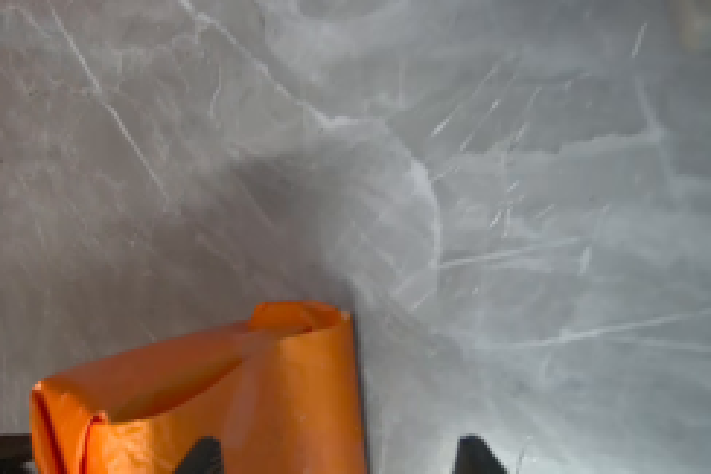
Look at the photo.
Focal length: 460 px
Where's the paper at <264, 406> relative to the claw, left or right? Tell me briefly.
left
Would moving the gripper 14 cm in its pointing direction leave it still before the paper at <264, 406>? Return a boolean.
false
